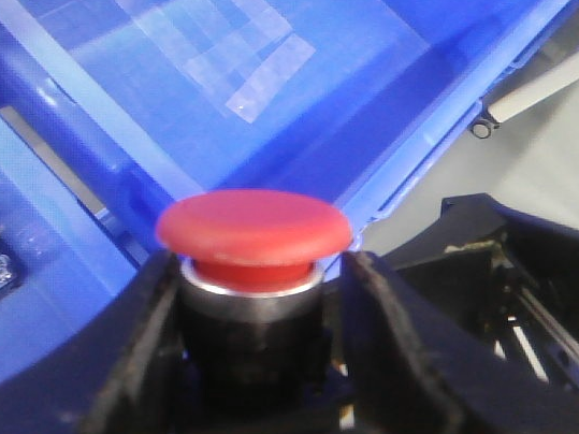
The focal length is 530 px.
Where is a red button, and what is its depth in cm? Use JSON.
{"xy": [252, 240], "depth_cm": 8.4}
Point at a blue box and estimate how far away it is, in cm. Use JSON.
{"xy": [183, 64], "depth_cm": 49.9}
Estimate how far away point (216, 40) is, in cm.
52.4
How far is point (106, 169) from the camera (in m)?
0.284
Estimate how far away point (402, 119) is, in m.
0.550
